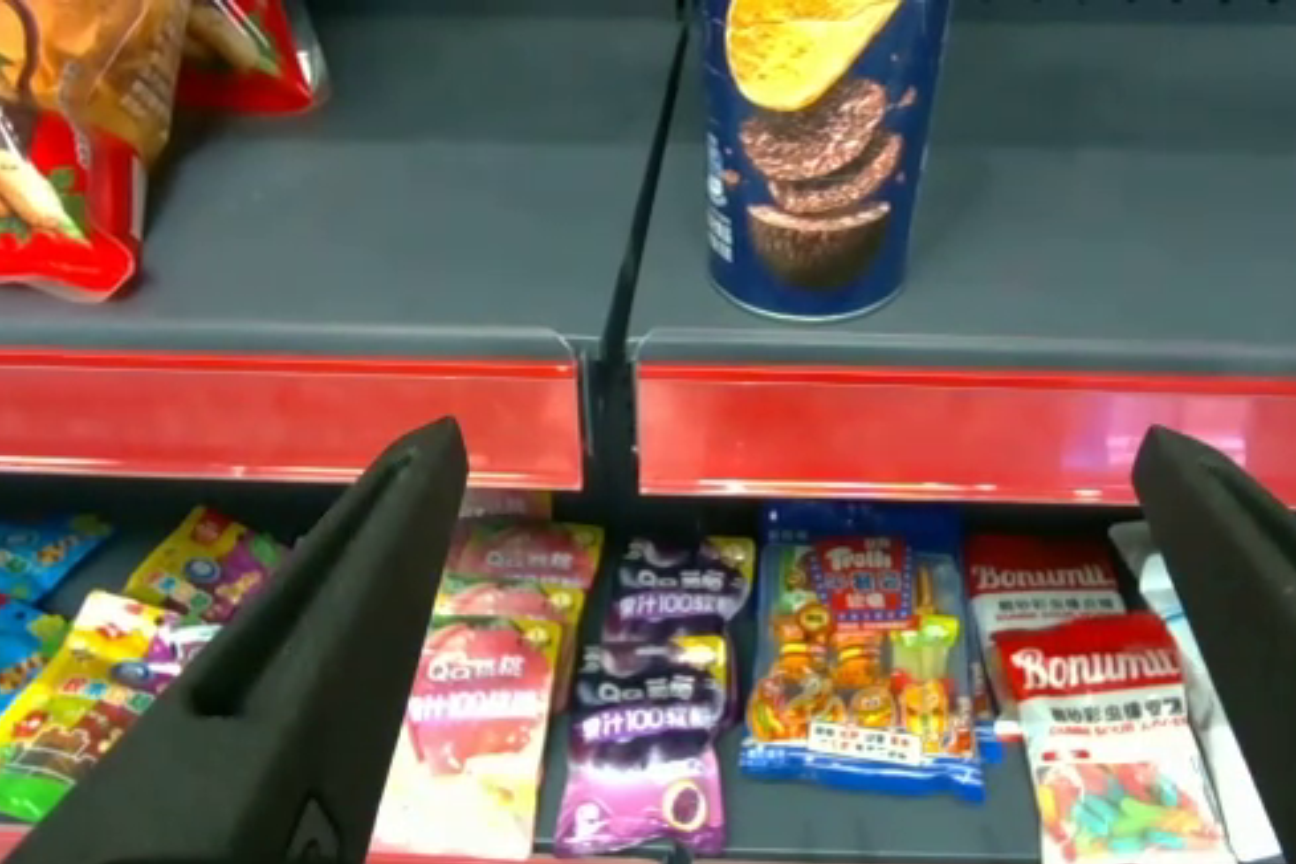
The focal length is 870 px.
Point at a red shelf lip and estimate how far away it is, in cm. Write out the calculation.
Location: (751, 428)
Edge pixels: (1111, 505), (1114, 375)
Size in pixels = √((1114 − 1111)² + (505 − 375)²) = 130 px
True size ≈ 4.0 cm
Depth = focal length × true size ÷ size in pixels = 870 × 4.0 ÷ 130 = 26.8 cm
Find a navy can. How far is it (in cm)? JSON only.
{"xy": [822, 64], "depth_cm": 21.6}
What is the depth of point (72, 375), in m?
0.28
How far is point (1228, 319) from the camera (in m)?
0.27
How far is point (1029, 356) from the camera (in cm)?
25.7
